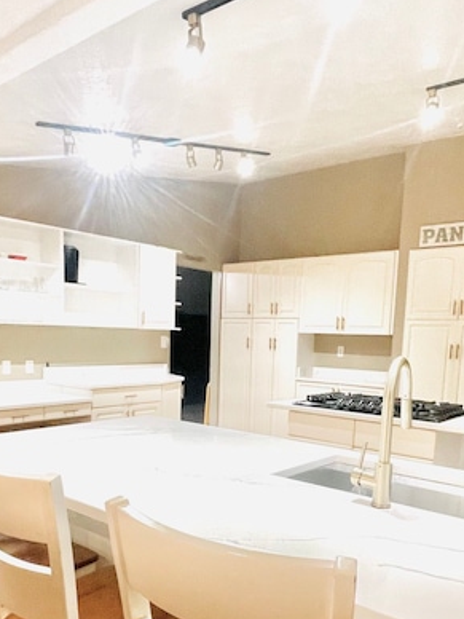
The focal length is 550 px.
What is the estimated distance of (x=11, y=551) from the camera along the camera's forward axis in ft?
5.34

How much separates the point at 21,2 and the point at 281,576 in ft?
7.01

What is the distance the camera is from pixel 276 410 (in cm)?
555

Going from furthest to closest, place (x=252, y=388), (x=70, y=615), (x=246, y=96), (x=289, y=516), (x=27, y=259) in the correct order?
(x=252, y=388)
(x=27, y=259)
(x=246, y=96)
(x=289, y=516)
(x=70, y=615)

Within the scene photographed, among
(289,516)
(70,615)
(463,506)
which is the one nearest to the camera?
(70,615)

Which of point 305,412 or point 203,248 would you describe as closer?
point 305,412

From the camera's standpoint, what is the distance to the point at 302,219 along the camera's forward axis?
6.08 meters

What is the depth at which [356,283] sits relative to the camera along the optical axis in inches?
210

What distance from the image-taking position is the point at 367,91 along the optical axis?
11.9 feet

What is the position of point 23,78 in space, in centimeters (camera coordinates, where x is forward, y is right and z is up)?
(304, -105, 110)

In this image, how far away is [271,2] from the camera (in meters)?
2.43

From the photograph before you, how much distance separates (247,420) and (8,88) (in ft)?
12.5

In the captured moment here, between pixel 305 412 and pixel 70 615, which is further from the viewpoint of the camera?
pixel 305 412

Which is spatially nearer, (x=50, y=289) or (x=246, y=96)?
(x=246, y=96)

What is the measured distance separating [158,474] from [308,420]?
2628 mm

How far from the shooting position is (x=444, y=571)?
101cm

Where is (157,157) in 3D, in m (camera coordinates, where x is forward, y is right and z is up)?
(4.88, -0.63, 1.17)

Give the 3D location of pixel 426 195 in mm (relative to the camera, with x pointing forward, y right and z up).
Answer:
(5101, 1662, 898)

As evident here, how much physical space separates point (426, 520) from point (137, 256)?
4.34 m

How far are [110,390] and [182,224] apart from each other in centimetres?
217

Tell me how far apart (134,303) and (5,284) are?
3.88 ft

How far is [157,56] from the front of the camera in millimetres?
2920

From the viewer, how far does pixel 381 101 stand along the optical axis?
151 inches
